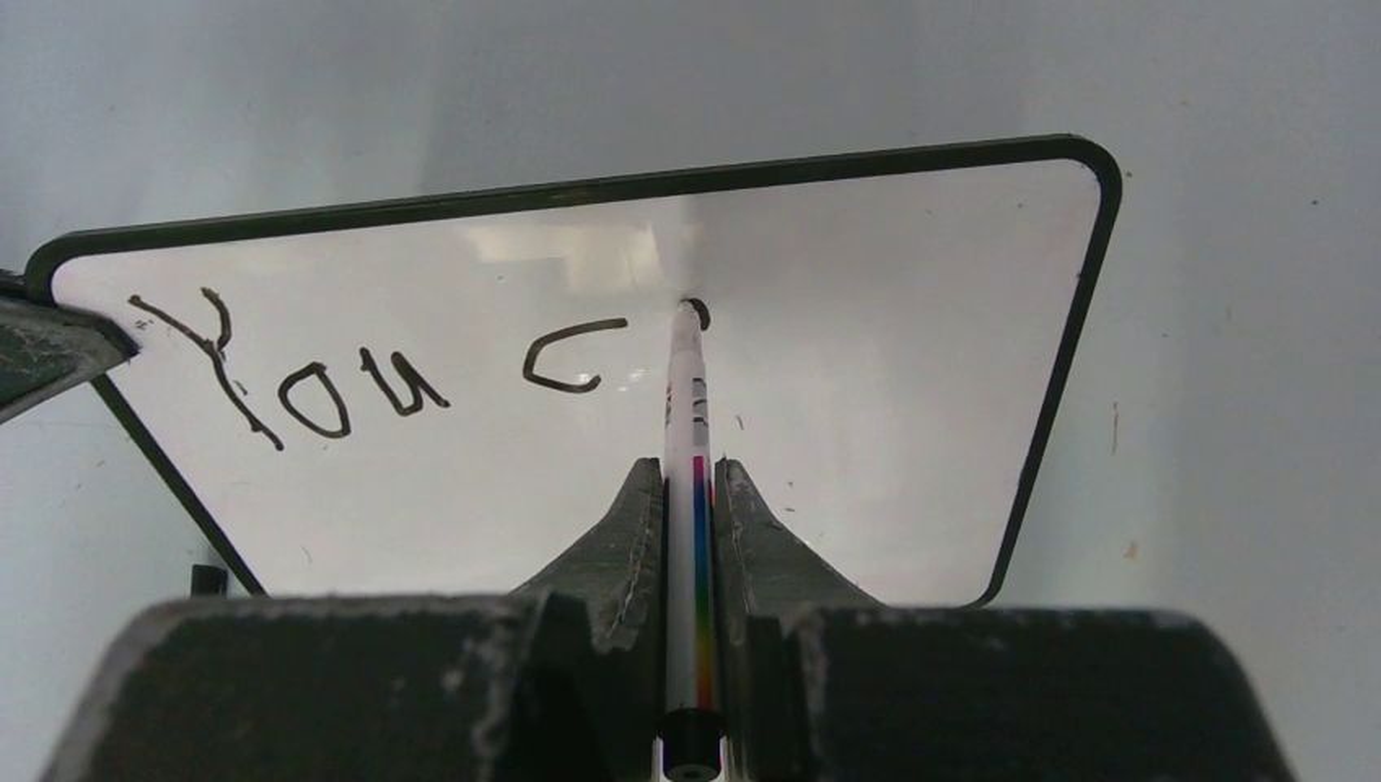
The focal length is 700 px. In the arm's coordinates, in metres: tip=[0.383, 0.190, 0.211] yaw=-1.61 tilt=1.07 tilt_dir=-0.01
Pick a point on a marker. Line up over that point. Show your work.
Marker: pixel (692, 724)
Going straight down, the gripper lands at: (693, 474)
Error right in the image: about 0.004 m
Error up in the image: about -0.035 m
Image right, in the arm's axes = (cos(yaw), sin(yaw)) = (cos(-1.61), sin(-1.61)) = (-0.039, -0.999)
Image up, in the arm's axes = (-sin(yaw), cos(yaw)) = (0.999, -0.039)
Move = error right * image right + error up * image up = 0.004 * (-0.039, -0.999) + (-0.035) * (0.999, -0.039) = (-0.035, -0.003) m
New position = tip + move = (0.383, 0.190) + (-0.035, -0.003) = (0.348, 0.187) m
Distance to move = sqrt((-0.035)^2 + (-0.003)^2) = 0.035 m
Lined up before the move (within 0.02 m)? 0.035 >= 0.02, so no
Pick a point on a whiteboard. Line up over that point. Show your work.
Whiteboard: pixel (889, 269)
Going straight down, the gripper lands at: (693, 474)
Error right in the image: about 0.052 m
Error up in the image: about 0.059 m
Image right, in the arm's axes = (cos(yaw), sin(yaw)) = (cos(-1.61), sin(-1.61)) = (-0.039, -0.999)
Image up, in the arm's axes = (-sin(yaw), cos(yaw)) = (0.999, -0.039)
Move = error right * image right + error up * image up = 0.052 * (-0.039, -0.999) + 0.059 * (0.999, -0.039) = (0.057, -0.054) m
New position = tip + move = (0.383, 0.190) + (0.057, -0.054) = (0.440, 0.136) m
Distance to move = sqrt(0.057^2 + (-0.054)^2) = 0.079 m
Lined up before the move (within 0.02 m)? 0.079 >= 0.02, so no
